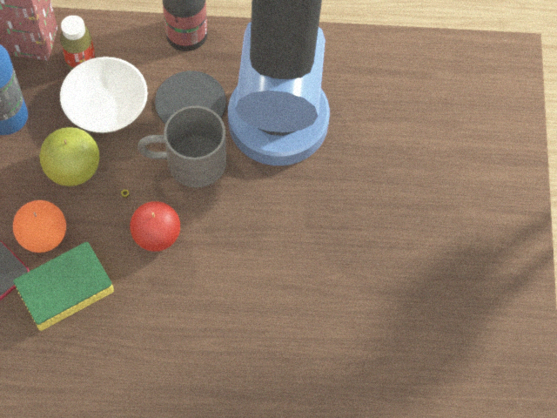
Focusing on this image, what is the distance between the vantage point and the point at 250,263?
1522mm

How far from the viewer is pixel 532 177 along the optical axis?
158.5cm

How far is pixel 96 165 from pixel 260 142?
21.8 cm

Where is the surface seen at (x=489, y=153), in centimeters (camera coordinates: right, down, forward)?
(28.7, -7.5, 159.9)

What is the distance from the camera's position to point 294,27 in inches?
52.43

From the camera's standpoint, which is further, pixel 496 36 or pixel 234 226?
pixel 496 36

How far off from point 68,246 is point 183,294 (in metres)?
0.165

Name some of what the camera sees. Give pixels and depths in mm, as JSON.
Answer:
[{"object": "bottle", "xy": [76, 42], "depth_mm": 1572}, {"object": "mug", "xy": [191, 141], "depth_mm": 1590}]

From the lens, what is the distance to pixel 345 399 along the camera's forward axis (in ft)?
4.753

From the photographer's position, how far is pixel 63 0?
2.771 m

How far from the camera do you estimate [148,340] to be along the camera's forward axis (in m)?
1.474

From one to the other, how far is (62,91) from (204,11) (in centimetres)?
22.2

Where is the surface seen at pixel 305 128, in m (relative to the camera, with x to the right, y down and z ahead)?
(0.034, -0.103, 1.503)

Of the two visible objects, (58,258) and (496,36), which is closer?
(58,258)

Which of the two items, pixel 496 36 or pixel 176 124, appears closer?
pixel 176 124

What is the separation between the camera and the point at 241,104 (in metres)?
1.464

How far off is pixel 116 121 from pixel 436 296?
49.1 centimetres

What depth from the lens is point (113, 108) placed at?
1609 mm
